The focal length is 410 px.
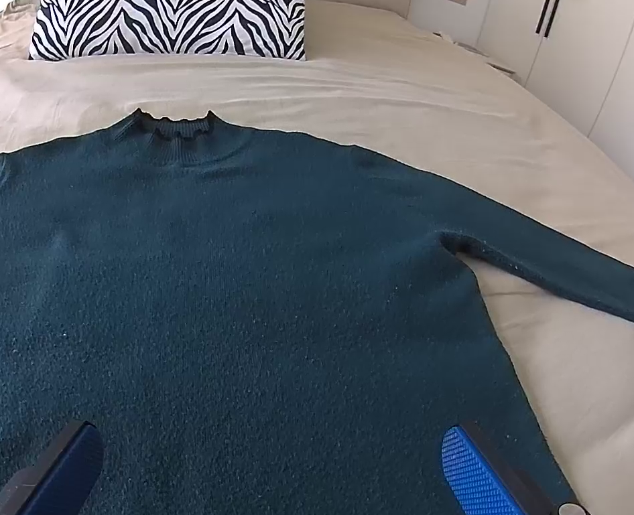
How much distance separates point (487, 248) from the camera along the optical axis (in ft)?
1.325

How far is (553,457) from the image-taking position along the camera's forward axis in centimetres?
24.5

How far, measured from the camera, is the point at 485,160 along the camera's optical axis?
0.589 m

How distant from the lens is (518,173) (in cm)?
59.1

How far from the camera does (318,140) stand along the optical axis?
506 mm

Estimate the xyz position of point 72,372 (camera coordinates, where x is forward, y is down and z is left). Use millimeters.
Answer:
(230, 72, 160)

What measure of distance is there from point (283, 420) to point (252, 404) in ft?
0.073

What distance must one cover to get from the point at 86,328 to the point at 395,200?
327mm

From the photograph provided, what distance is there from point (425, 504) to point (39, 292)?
1.033 feet

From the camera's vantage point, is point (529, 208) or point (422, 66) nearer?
point (529, 208)

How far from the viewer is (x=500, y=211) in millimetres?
481

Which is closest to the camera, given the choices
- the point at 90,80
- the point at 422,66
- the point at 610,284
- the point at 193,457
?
the point at 193,457

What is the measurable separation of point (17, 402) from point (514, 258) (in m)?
0.462

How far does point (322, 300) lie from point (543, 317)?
233 mm

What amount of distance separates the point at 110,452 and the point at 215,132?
39.8 cm

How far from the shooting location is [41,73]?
635 millimetres

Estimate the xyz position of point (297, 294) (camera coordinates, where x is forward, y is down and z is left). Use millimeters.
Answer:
(320, 28, 15)

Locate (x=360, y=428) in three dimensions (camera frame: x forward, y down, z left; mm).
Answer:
(244, 106, -29)

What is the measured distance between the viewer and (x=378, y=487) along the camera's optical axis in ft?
0.709

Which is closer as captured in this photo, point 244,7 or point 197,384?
point 197,384

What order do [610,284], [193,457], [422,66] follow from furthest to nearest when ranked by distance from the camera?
[422,66] > [610,284] > [193,457]

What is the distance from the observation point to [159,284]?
11.84 inches

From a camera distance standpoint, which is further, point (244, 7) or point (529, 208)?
point (244, 7)
